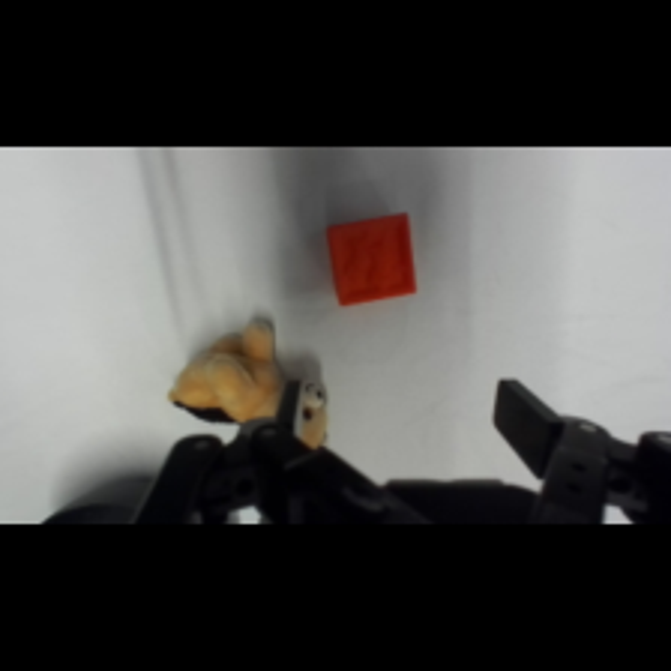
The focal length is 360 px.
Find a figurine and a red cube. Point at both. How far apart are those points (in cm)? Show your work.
Figurine: pixel (232, 375), depth: about 24.7 cm
Red cube: pixel (372, 259), depth: about 24.9 cm
Gap in the image plane: about 12.5 cm
Depth gap = 24.9 - 24.7 = 0.2 cm
Distance = sqrt(gap in the image plane^2 + depth gap^2) = sqrt(12.5^2 + 0.2^2) = 12.5 cm
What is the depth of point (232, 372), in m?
0.247
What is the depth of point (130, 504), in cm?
27.8
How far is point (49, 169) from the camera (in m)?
0.268
